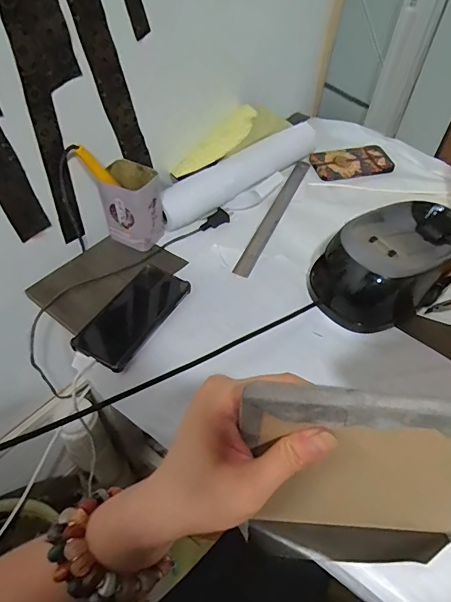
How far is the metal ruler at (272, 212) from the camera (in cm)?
76.8
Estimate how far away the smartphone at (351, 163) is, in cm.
86.9
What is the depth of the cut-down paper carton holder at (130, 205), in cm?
65.5
